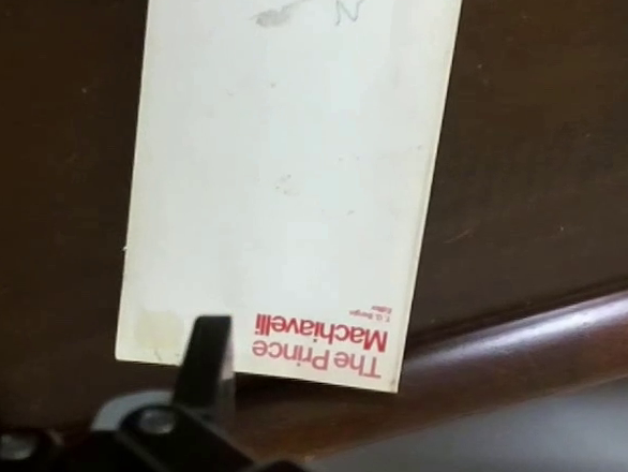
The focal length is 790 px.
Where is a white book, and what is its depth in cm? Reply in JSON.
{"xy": [303, 13], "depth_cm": 32.3}
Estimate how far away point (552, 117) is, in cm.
35.0
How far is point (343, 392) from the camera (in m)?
0.358
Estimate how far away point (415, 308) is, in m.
0.371
